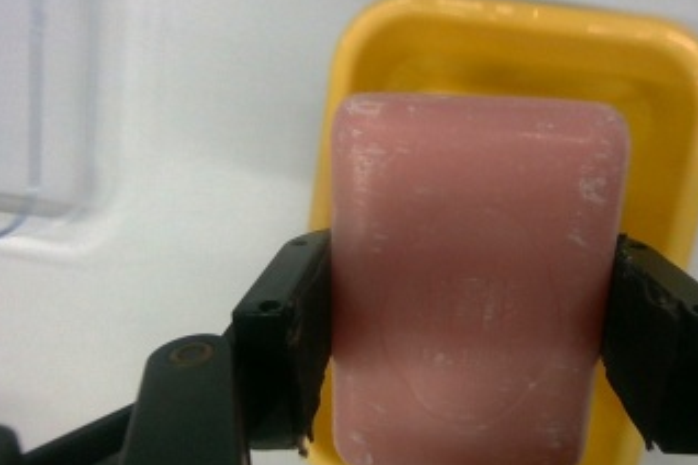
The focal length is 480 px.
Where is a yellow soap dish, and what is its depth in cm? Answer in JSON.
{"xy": [433, 42], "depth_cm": 12.2}
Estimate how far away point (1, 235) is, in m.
0.175
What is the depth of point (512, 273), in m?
0.075
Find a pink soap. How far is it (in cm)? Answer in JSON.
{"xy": [481, 178], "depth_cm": 7.1}
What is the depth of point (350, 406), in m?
0.083
